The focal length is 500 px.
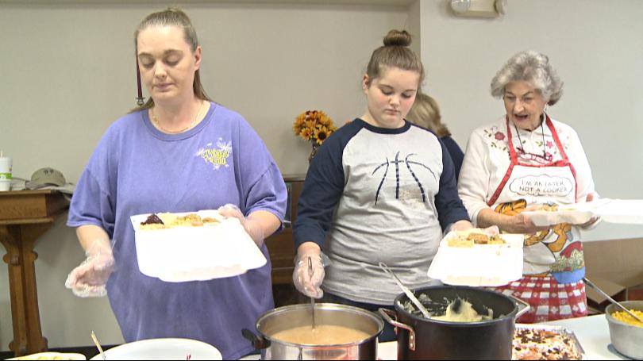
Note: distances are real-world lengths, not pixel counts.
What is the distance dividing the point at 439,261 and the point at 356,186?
0.42m

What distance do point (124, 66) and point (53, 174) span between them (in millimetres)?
925

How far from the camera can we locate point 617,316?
1354 millimetres

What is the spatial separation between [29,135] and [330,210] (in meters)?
2.85

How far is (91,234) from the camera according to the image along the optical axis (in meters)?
1.37

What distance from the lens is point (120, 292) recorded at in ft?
4.66

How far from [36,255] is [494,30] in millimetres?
3548

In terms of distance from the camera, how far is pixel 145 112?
1499 millimetres

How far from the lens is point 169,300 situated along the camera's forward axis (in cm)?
139

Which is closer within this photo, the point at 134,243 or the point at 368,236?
the point at 134,243

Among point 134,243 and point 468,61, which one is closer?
point 134,243

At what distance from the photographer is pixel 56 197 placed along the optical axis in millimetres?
3254

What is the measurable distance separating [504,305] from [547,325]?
1.28ft

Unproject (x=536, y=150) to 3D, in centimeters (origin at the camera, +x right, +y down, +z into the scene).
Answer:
(84, -12, 195)

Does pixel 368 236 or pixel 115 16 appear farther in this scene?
pixel 115 16

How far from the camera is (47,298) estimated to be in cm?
361

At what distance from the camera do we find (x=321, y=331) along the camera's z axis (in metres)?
1.23

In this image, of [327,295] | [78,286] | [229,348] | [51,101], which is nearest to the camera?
[78,286]

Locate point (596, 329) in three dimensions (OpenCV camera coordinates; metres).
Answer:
(0.82, 0.45, 1.49)

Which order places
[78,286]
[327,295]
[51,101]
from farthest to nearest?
1. [51,101]
2. [327,295]
3. [78,286]

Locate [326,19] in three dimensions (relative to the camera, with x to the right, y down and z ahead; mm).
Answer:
(39, -1232, 3805)

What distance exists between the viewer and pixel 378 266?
1629 mm

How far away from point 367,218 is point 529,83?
0.85 metres
